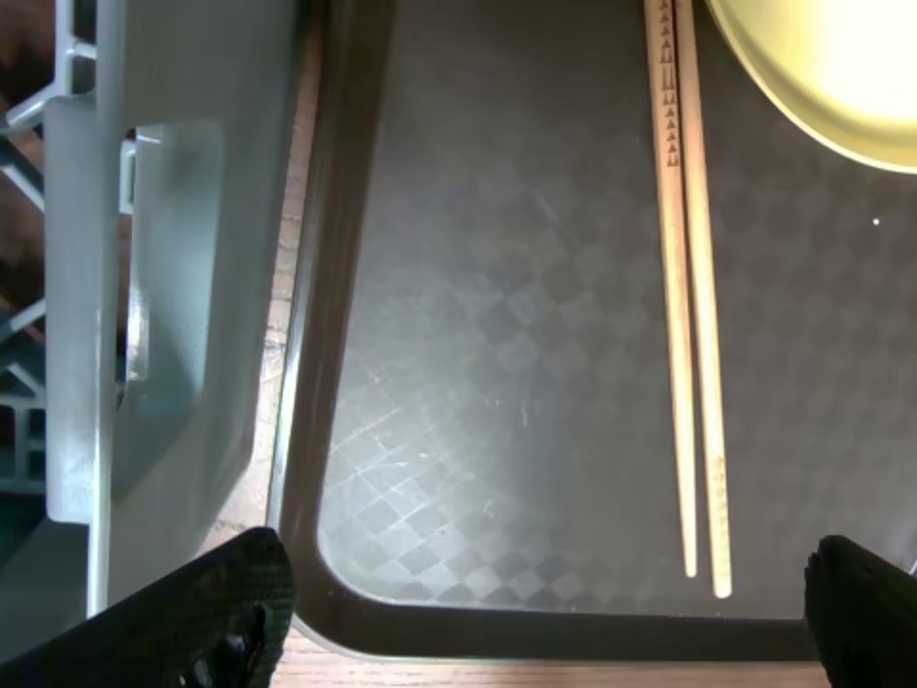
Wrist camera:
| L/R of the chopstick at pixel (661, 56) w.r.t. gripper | right |
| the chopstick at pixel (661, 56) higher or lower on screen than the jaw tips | higher |
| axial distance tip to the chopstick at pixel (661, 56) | 13.0 centimetres |
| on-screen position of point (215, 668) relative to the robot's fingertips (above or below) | below |
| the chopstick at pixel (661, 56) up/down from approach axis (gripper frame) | up by 6.8 centimetres |
